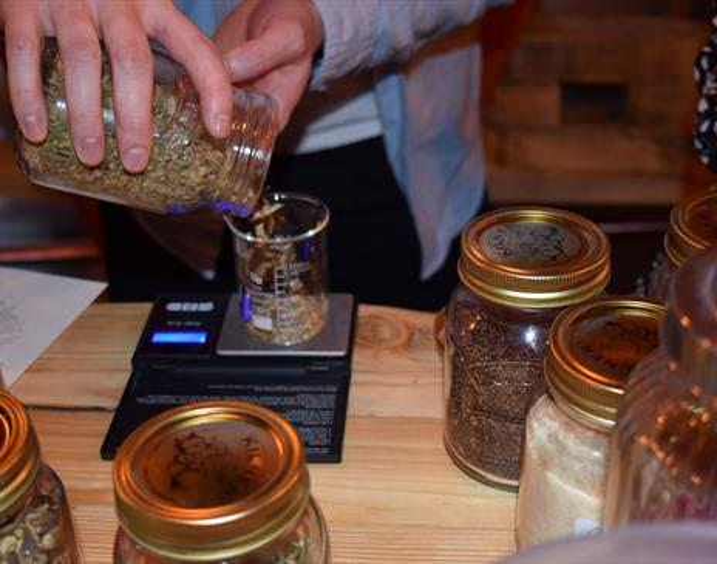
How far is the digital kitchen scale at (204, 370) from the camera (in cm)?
79.3
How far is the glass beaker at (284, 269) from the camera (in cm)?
82.2
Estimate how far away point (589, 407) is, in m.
0.57
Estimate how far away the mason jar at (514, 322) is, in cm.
65.7
